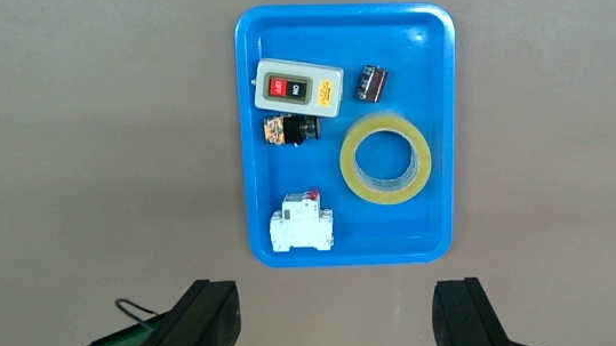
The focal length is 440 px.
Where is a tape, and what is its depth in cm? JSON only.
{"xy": [400, 188], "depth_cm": 55.3}
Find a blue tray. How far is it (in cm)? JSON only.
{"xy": [408, 39], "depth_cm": 56.1}
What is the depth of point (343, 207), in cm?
60.0
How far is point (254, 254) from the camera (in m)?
0.576
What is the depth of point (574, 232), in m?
0.616
